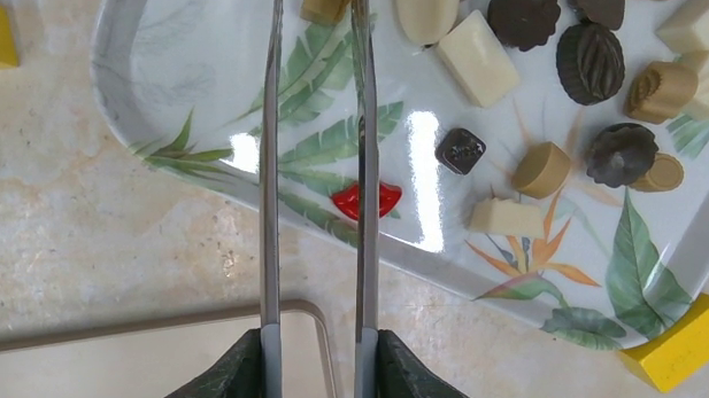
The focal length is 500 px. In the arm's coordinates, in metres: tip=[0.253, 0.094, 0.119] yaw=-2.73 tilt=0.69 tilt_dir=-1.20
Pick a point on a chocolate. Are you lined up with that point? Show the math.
Chocolate: pixel (591, 65)
Spot straight below the gripper: (318, 274)
Gap right in the image: about 0.119 m
Gap up in the image: about 0.098 m
Image right, in the arm's axes = (cos(yaw), sin(yaw)) = (cos(-2.73), sin(-2.73)) = (-0.916, -0.400)
Image up, in the arm's axes = (-sin(yaw), cos(yaw)) = (0.400, -0.916)
Move = gap right * image right + gap up * image up = 0.119 * (-0.916, -0.400) + 0.098 * (0.400, -0.916) = (-0.070, -0.137) m
Target = tip + move = (0.253, 0.094) + (-0.070, -0.137) = (0.183, -0.043) m
Length of the move = sqrt((-0.070)^2 + (-0.137)^2) = 0.154 m
Lined up (within 0.02 m)? 0.154 >= 0.02, so no
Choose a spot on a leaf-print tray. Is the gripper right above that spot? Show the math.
Leaf-print tray: pixel (601, 281)
Spot straight below the gripper: (318, 274)
Gap right in the image: about 0.148 m
Gap up in the image: about -0.003 m
Image right, in the arm's axes = (cos(yaw), sin(yaw)) = (cos(-2.73), sin(-2.73)) = (-0.916, -0.400)
Image up, in the arm's axes = (-sin(yaw), cos(yaw)) = (0.400, -0.916)
Move = gap right * image right + gap up * image up = 0.148 * (-0.916, -0.400) + (-0.003) * (0.400, -0.916) = (-0.137, -0.056) m
Target = tip + move = (0.253, 0.094) + (-0.137, -0.056) = (0.116, 0.038) m
Length of the move = sqrt((-0.137)^2 + (-0.056)^2) = 0.148 m
Lined up (within 0.02 m)? 0.148 >= 0.02, so no
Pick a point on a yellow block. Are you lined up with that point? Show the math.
Yellow block: pixel (669, 358)
Spot straight below the gripper: (318, 274)
Gap right in the image: about 0.177 m
Gap up in the image: about -0.040 m
Image right, in the arm's axes = (cos(yaw), sin(yaw)) = (cos(-2.73), sin(-2.73)) = (-0.916, -0.400)
Image up, in the arm's axes = (-sin(yaw), cos(yaw)) = (0.400, -0.916)
Move = gap right * image right + gap up * image up = 0.177 * (-0.916, -0.400) + (-0.040) * (0.400, -0.916) = (-0.178, -0.034) m
Target = tip + move = (0.253, 0.094) + (-0.178, -0.034) = (0.075, 0.060) m
Length of the move = sqrt((-0.178)^2 + (-0.034)^2) = 0.181 m
Lined up (within 0.02 m)? 0.181 >= 0.02, so no
